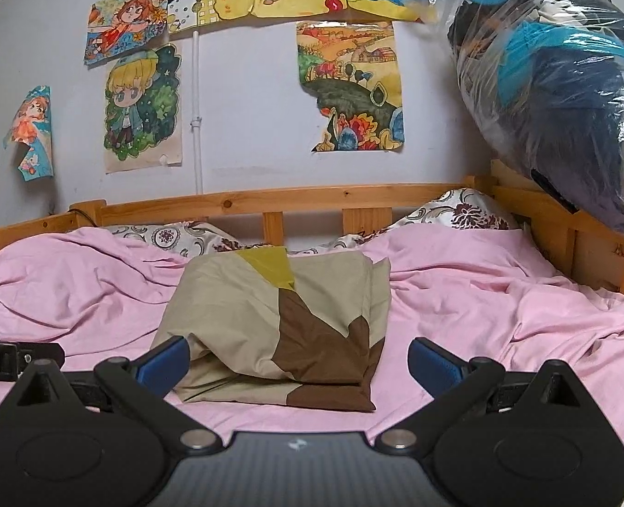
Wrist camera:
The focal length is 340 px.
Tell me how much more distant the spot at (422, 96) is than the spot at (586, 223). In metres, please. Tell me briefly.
Looks like 0.38 meters.
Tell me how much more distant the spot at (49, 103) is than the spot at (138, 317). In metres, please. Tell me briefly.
Looks like 0.26 meters.
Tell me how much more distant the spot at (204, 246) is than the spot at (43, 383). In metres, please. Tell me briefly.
Looks like 0.69 meters.
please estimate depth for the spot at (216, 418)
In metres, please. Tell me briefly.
Its depth is about 0.31 meters.
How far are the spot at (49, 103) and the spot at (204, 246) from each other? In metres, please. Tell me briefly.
0.77 meters
